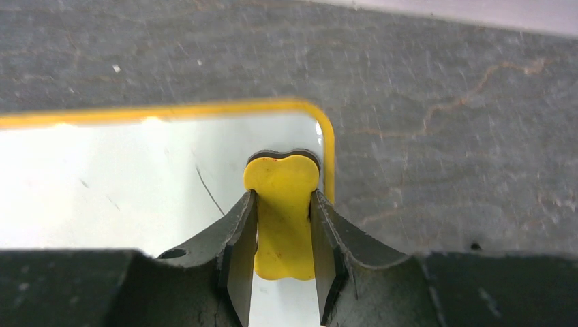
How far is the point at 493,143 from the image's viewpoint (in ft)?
1.040

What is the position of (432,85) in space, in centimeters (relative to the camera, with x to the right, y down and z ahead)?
(16.9, -9.2, 34.2)

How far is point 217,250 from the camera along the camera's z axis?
0.076m

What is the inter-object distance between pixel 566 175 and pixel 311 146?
1.048 feet

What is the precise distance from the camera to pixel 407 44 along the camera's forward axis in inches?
14.28

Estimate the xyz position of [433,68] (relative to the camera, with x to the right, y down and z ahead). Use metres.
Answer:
(0.175, -0.115, 0.350)

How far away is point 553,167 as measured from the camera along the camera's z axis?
1.010 ft

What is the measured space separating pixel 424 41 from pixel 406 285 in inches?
15.65

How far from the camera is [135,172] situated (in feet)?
0.507

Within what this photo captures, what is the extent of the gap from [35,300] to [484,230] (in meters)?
0.338

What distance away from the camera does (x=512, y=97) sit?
0.338 m

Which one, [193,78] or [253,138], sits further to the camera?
[193,78]

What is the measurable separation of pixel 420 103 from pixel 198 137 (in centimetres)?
27.5

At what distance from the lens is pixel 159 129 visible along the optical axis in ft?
0.489

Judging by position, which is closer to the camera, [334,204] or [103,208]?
[103,208]

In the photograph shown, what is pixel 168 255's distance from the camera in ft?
0.234

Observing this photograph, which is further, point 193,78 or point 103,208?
point 193,78

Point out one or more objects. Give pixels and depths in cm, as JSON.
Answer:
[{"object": "yellow bone-shaped eraser", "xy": [281, 174], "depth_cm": 13.9}, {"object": "thin dark stroke", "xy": [206, 189], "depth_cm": 15.9}]
